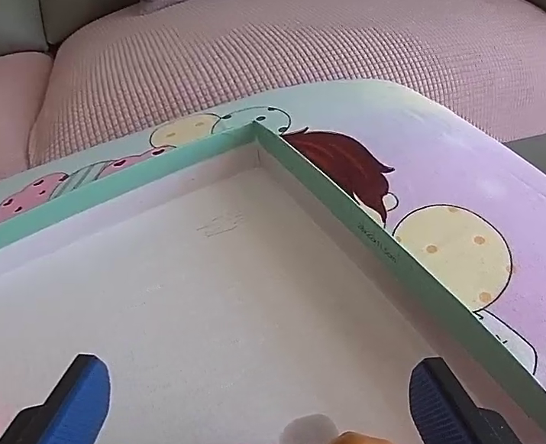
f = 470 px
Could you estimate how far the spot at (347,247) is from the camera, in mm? 223 millimeters
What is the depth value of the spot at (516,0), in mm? 614 millimeters
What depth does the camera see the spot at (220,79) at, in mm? 449 millimeters
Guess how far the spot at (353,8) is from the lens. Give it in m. 0.569 meters
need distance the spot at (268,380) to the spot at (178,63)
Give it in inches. 15.3 inches
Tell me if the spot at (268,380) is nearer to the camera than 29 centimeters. yes
